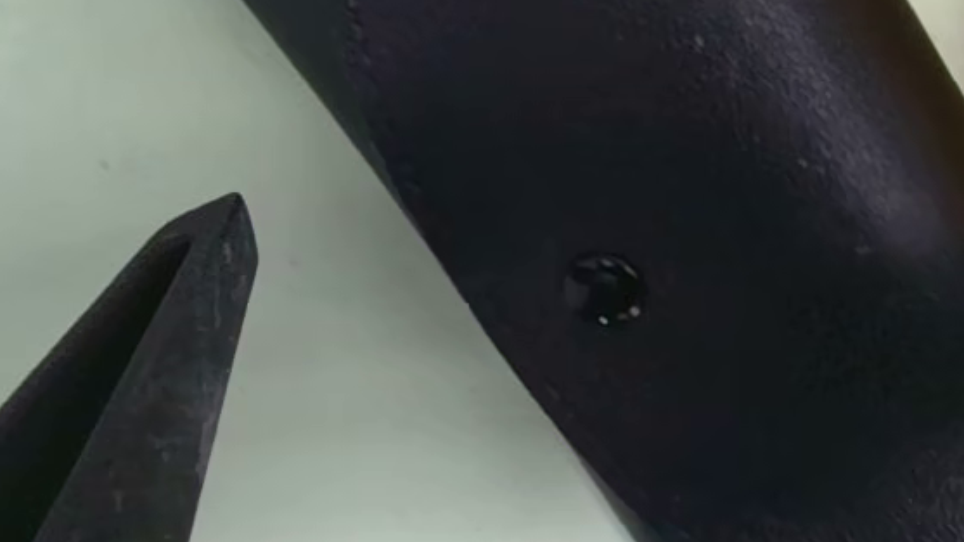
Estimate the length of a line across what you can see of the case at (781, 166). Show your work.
Physical span ≈ 6.5 cm
Endpoints: (508, 360), (937, 56)
Apparent span = √((937 - 508)² + (360 - 56)²) = 526 px
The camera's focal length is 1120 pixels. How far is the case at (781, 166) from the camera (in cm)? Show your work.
Depth = focal length × physical span / apparent span = 1120 × 6.5 / 526 = 13.8 cm
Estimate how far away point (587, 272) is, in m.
0.138
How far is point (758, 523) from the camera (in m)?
0.144
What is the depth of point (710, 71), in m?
0.128
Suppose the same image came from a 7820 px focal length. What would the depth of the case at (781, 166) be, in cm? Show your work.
Depth = focal length × physical span / apparent span = 7820 × 6.5 / 526 = 96.6 cm
